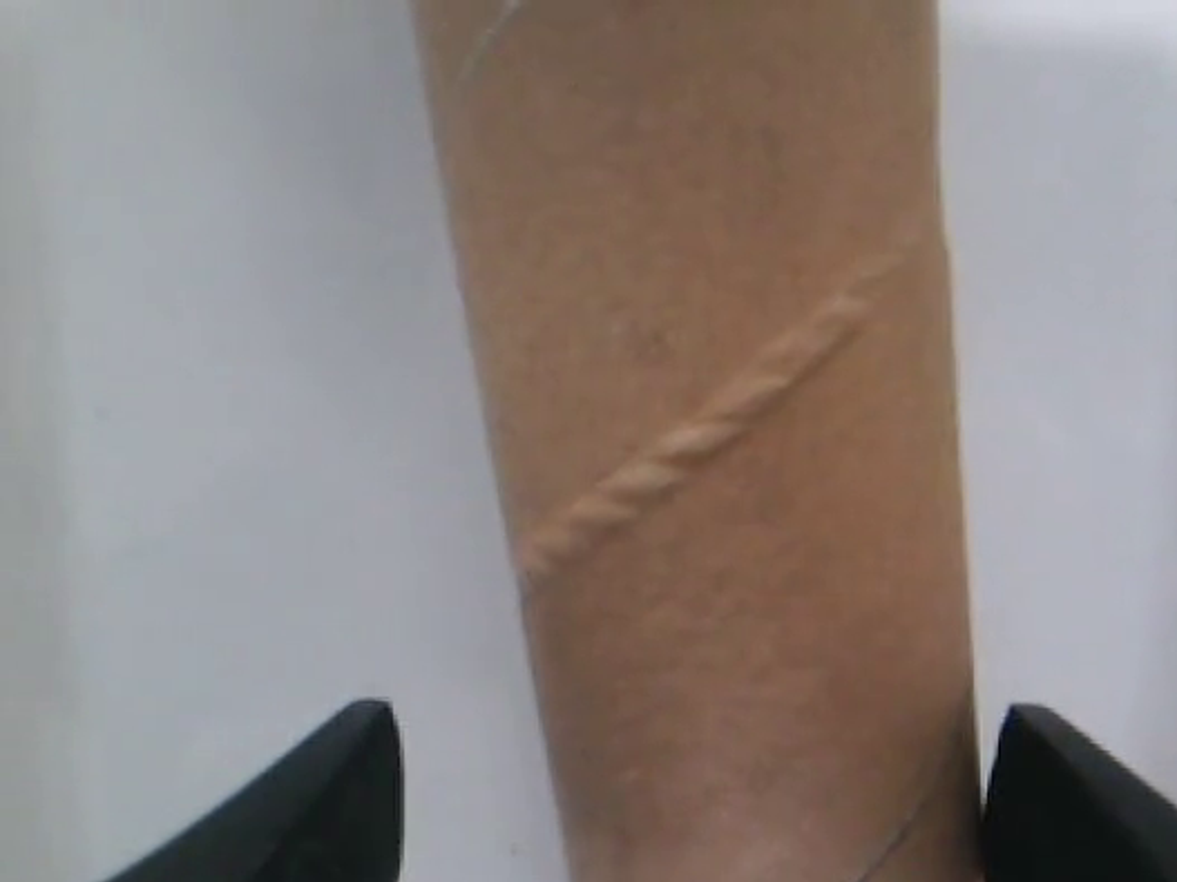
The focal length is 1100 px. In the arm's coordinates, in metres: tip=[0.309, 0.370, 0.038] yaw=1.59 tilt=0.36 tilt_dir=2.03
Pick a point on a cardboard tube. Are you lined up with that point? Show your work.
Cardboard tube: pixel (693, 184)
Spot straight below the gripper: (706, 783)
Offset right in the image ≈ -0.007 m
Offset up in the image ≈ 0.062 m
Image right, in the arm's axes = (cos(yaw), sin(yaw)) = (cos(1.59), sin(1.59)) = (-0.019, 1.000)
Image up, in the arm's axes = (-sin(yaw), cos(yaw)) = (-1.000, -0.019)
Move = offset right · image right + offset up · image up = -0.007 · (-0.019, 1.000) + 0.062 · (-1.000, -0.019) = (-0.062, -0.008) m
New position = tip + move = (0.309, 0.370) + (-0.062, -0.008) = (0.247, 0.362) m
Distance to move = √((-0.062)² + (-0.008)²) = 0.063 m
Lined up (within 0.02 m)? 0.063 ≥ 0.02, so no
